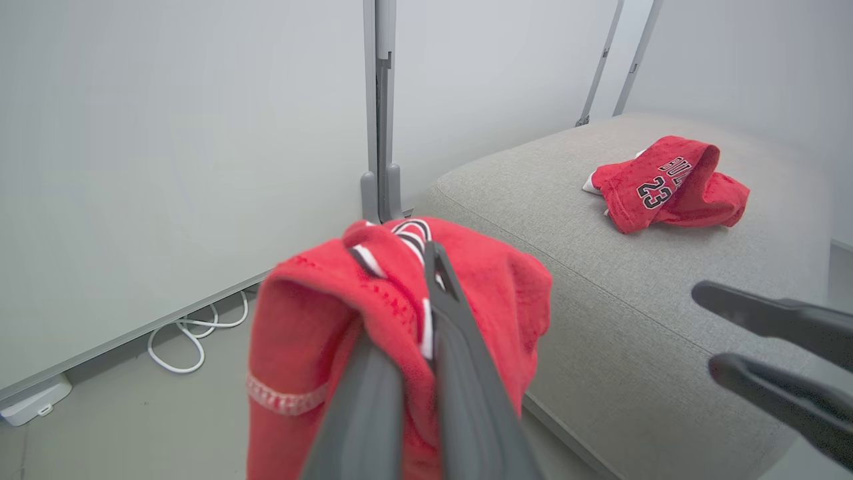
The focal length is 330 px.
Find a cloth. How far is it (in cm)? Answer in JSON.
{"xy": [662, 187], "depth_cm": 37.7}
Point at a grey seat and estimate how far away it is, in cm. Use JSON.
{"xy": [623, 394], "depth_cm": 35.6}
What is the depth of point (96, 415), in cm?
52.7
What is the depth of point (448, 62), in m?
0.801
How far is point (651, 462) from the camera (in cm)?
35.5
